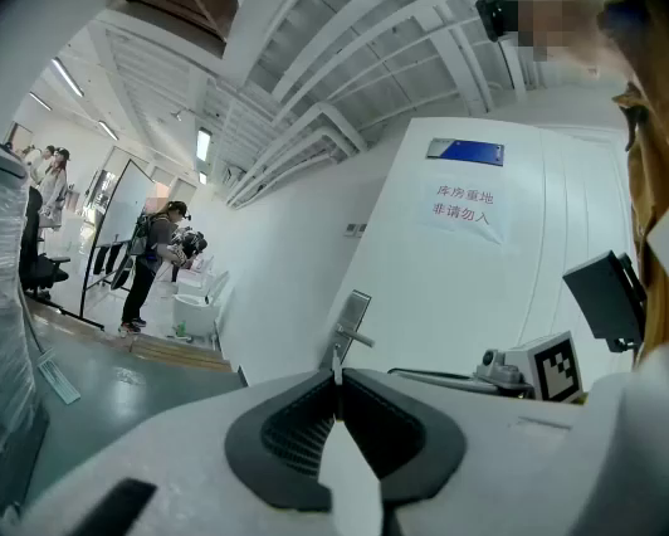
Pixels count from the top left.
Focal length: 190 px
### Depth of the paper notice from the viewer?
53.7 cm

